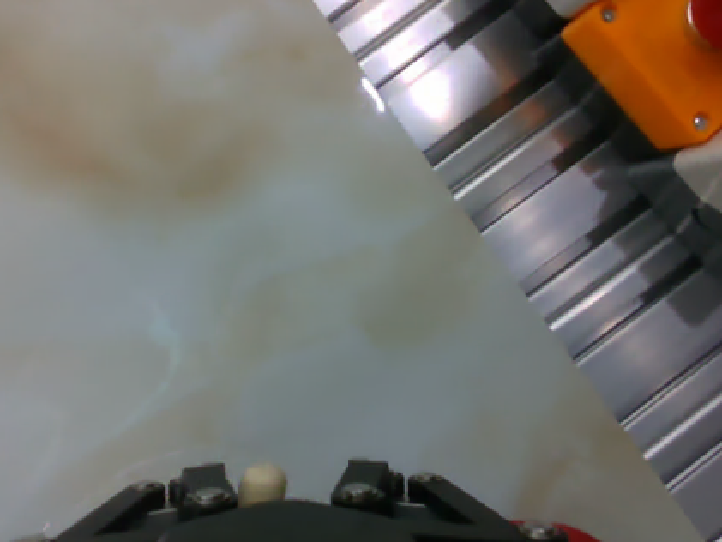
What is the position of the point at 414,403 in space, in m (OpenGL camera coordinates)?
(0.025, -0.063, -0.372)

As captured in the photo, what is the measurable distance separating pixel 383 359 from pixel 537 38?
6.69 inches

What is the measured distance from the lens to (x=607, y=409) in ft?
1.266

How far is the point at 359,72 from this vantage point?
1.201 feet

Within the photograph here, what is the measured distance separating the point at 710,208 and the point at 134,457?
0.911ft

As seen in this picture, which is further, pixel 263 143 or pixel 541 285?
pixel 541 285

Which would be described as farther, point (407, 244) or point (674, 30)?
point (407, 244)

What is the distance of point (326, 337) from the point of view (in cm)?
36.5

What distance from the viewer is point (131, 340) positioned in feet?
1.156

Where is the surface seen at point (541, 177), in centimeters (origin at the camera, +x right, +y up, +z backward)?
(8.7, 4.5, -38.3)

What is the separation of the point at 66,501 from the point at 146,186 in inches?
5.90

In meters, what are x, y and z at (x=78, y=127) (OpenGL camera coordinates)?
(-0.130, 0.066, -0.347)

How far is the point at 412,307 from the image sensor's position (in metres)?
0.371

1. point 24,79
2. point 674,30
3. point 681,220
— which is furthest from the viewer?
point 681,220

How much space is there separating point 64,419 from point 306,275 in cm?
13.0

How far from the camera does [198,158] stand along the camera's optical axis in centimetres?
35.6

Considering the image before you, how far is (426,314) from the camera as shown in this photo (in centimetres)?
37.2

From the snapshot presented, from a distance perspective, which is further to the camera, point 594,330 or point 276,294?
point 594,330

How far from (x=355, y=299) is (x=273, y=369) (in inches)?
2.01

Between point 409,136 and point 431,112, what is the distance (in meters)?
0.017

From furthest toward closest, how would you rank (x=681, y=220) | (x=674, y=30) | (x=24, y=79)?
(x=681, y=220), (x=24, y=79), (x=674, y=30)

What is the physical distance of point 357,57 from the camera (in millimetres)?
368

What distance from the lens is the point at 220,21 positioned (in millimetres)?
356
